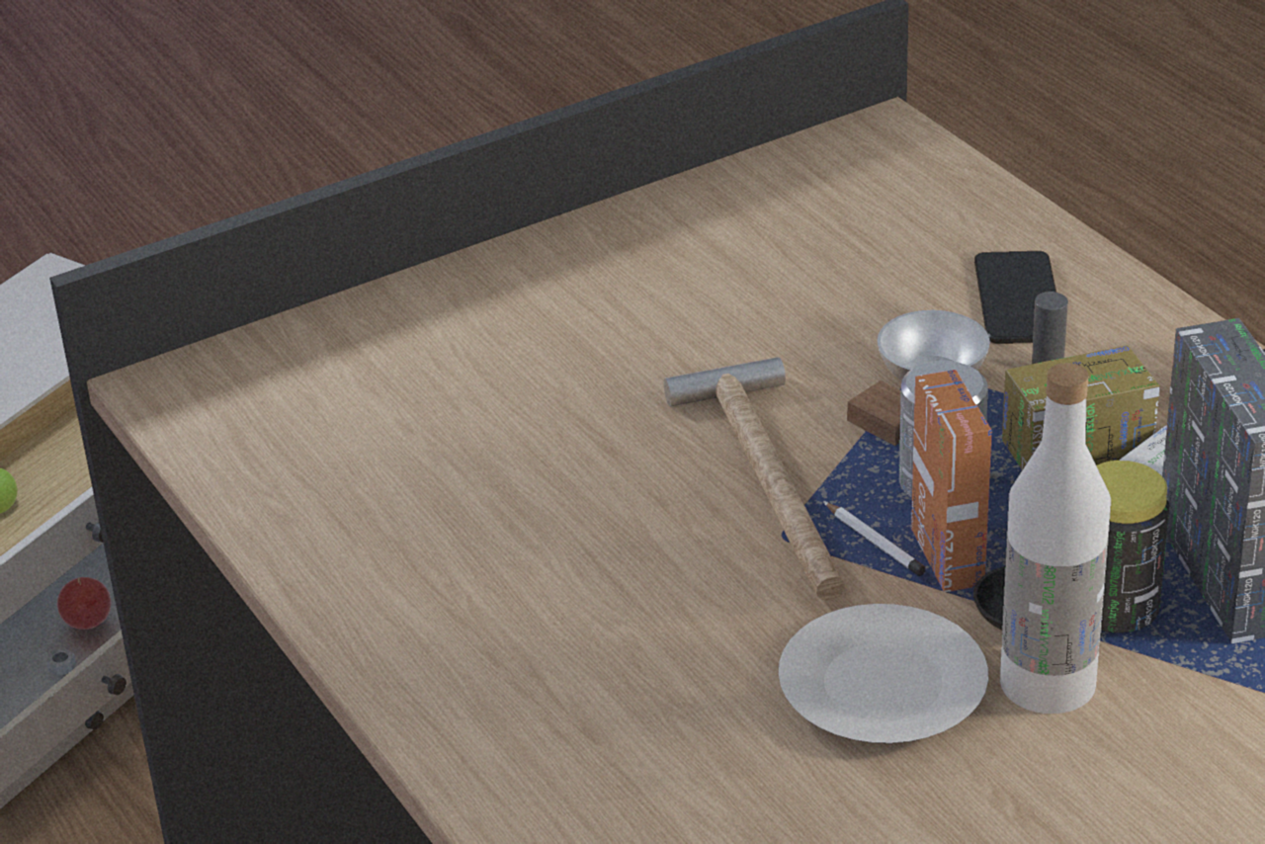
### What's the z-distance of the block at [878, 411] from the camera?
2.41 m

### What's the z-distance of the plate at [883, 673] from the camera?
2.15 m

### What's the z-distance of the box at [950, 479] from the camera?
2.17 m

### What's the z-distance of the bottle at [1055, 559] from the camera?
2.02 m

